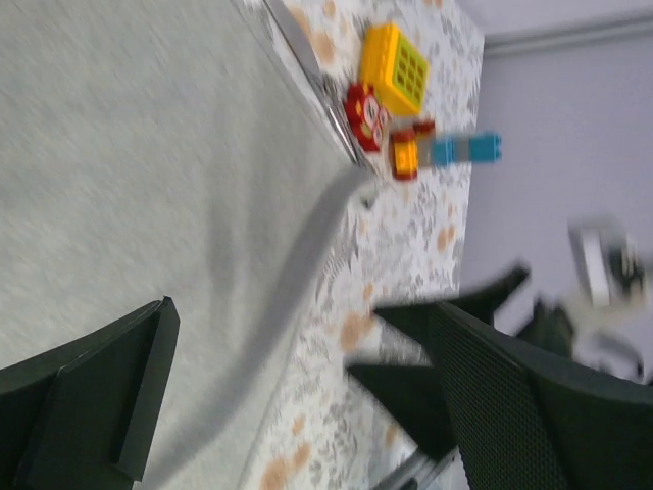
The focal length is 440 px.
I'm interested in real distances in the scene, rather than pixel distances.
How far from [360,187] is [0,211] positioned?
0.35 metres

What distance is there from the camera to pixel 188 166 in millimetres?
301

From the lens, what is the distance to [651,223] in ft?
2.31

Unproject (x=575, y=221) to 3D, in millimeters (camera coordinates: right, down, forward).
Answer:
(424, -41, 762)

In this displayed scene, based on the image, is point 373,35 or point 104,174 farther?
point 373,35

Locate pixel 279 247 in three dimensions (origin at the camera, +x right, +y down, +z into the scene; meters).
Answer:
(-0.043, 0.002, 0.388)

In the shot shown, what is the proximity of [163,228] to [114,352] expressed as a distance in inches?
7.97

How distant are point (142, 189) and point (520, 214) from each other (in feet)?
2.34

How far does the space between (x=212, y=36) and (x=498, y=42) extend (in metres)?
0.67

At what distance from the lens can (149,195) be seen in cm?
27.8

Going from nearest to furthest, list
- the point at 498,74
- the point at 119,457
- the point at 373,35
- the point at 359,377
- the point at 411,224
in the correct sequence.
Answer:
the point at 119,457 < the point at 359,377 < the point at 373,35 < the point at 411,224 < the point at 498,74

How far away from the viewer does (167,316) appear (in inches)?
5.39

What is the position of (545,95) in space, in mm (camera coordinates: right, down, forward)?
(381, -261, 782)

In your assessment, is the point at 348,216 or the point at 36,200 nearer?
the point at 36,200

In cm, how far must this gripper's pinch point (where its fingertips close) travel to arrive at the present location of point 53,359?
7.7

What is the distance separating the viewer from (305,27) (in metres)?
0.39

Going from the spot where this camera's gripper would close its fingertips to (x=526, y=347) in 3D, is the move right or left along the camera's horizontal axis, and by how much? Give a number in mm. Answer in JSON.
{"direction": "right", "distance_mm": 55}

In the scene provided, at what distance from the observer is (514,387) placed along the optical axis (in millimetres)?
89

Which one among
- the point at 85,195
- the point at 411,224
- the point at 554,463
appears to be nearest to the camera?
the point at 554,463

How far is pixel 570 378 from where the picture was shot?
8.0 centimetres

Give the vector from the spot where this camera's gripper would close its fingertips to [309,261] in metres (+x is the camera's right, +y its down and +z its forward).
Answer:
(-0.008, -0.004, 0.280)

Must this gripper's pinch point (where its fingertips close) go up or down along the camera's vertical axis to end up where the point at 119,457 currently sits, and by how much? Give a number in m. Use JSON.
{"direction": "down", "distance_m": 0.031}

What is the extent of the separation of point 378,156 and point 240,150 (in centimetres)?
21.9

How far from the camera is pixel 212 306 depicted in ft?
1.09

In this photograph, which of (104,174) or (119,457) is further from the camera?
(104,174)

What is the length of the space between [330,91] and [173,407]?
312mm

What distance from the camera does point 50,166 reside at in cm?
22.8
